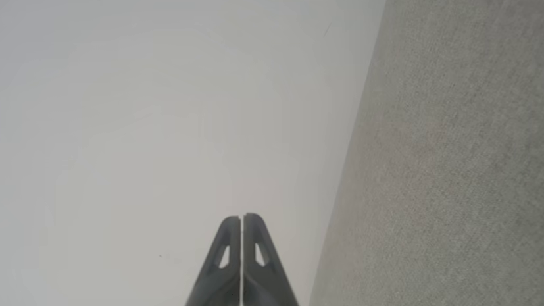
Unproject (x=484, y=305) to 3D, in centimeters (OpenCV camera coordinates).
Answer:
(12.4, 8.9, 19.6)

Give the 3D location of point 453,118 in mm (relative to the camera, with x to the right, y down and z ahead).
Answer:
(125, -23, 240)

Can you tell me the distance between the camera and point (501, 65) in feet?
0.66

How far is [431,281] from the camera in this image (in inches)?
9.69

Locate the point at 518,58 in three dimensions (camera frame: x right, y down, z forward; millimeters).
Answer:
(134, -51, 190)

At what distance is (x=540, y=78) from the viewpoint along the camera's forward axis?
175 mm

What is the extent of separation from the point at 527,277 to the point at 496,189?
0.05 meters

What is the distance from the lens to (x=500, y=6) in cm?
20.6

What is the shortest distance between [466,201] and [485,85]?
0.240ft

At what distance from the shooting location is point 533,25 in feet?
0.60

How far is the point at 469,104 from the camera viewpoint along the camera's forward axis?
0.23 metres

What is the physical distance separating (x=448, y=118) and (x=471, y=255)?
9.5 cm

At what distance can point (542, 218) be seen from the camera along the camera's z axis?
16.7cm

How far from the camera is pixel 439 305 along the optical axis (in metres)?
0.24

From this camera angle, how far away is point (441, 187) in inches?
9.70
